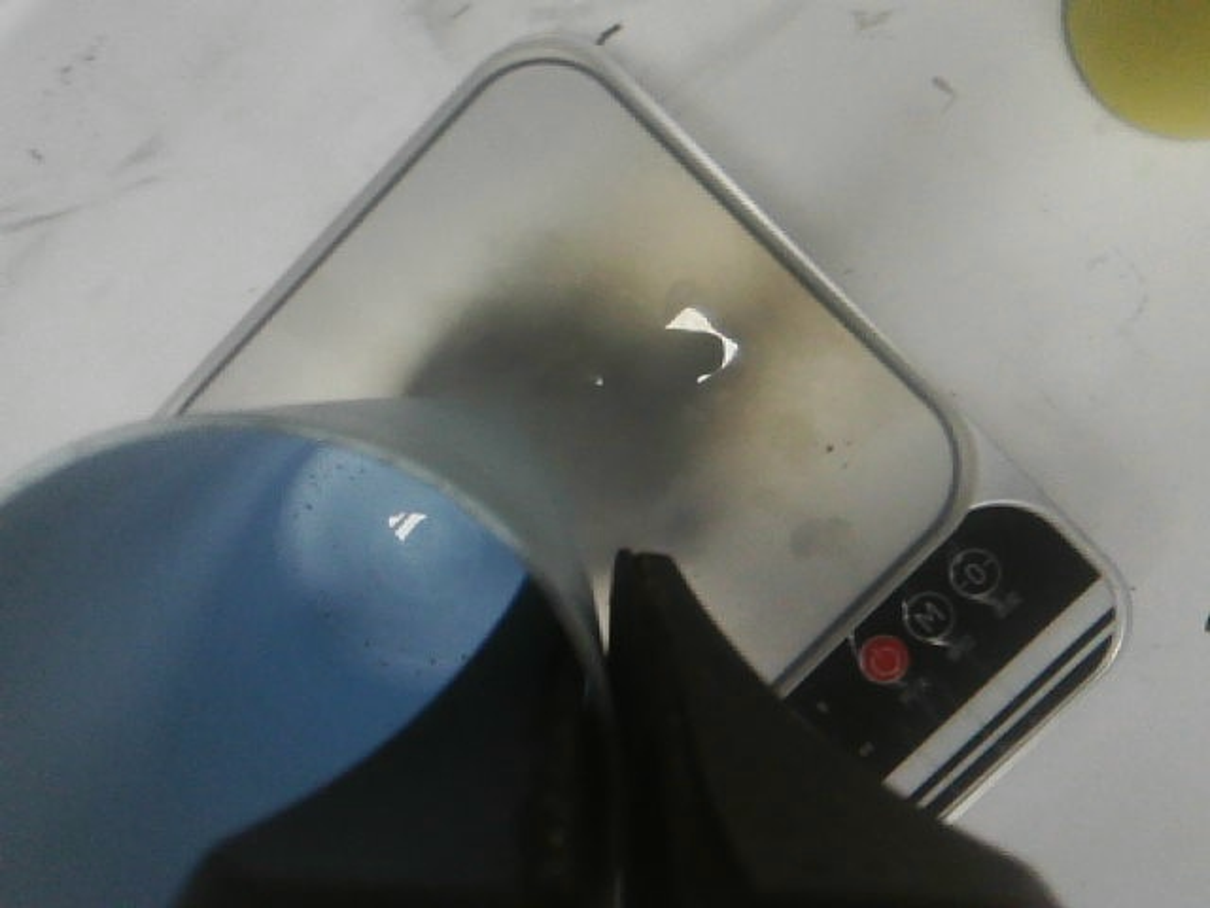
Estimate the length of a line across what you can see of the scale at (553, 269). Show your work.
Physical size ≈ 19.4 cm
Edges: (352, 202), (981, 784)
Size in pixels = √((981 − 352)² + (784 − 202)²) = 857 px
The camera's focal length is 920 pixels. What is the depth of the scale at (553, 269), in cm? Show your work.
Depth = focal length × physical size / size in pixels = 920 × 19.4 / 857 = 20.8 cm
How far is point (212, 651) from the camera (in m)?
0.163
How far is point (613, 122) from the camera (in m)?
0.199
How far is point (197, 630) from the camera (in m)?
0.162
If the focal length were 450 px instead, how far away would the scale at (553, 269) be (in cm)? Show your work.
Depth = focal length × physical size / size in pixels = 450 × 19.4 / 857 = 10.2 cm
